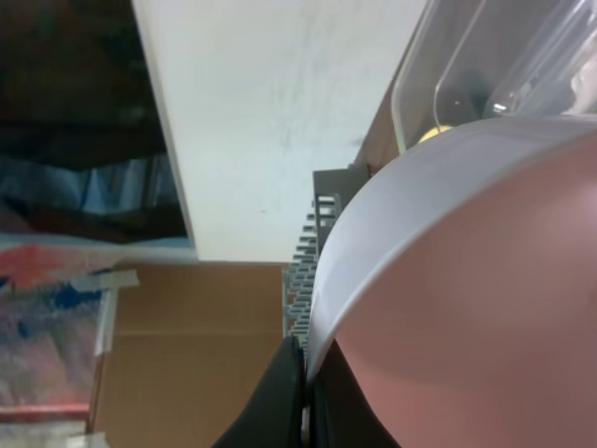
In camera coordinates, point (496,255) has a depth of 144 mm.
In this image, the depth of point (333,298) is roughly 85 mm.
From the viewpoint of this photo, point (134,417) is 1072 mm away.
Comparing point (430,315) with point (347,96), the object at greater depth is point (347,96).
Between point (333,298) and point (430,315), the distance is 79 mm.
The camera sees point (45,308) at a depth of 1168 mm.
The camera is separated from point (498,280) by 148 mm.
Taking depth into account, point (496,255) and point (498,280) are 11 mm apart.
